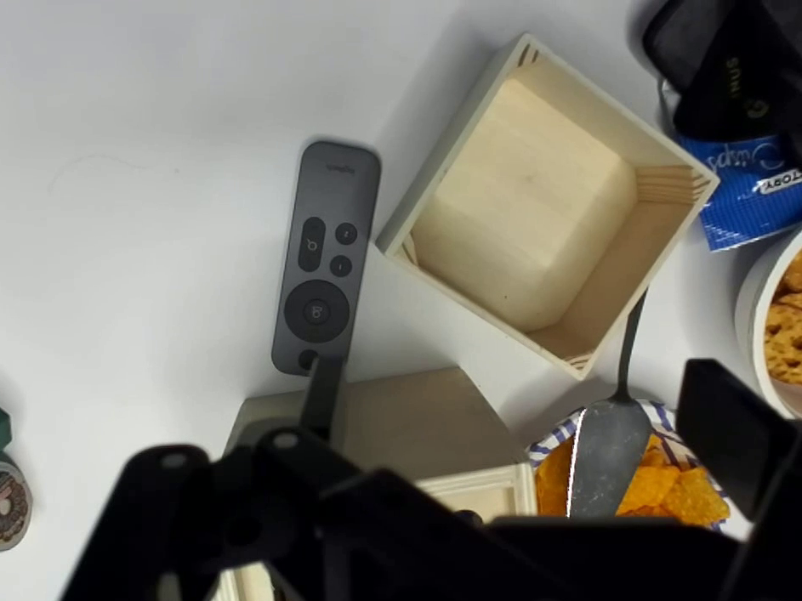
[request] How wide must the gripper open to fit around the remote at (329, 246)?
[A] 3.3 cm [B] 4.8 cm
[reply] B
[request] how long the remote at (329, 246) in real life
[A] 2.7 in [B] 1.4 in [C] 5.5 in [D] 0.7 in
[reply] C
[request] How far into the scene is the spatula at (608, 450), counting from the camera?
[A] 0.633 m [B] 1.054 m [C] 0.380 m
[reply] C
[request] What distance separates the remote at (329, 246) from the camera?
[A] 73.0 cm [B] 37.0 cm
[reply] B
